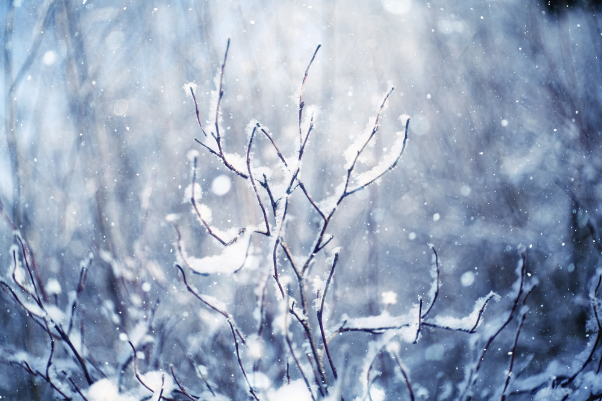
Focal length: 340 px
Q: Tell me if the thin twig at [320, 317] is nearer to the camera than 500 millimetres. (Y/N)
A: Y.
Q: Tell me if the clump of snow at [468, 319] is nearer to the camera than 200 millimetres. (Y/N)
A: N.
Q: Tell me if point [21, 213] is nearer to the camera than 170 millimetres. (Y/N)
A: N.
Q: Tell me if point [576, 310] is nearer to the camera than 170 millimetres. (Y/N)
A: N.
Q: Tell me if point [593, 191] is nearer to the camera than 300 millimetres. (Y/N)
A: N.
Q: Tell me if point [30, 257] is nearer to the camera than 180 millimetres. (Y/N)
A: N.
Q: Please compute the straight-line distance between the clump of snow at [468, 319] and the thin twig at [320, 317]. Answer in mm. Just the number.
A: 155
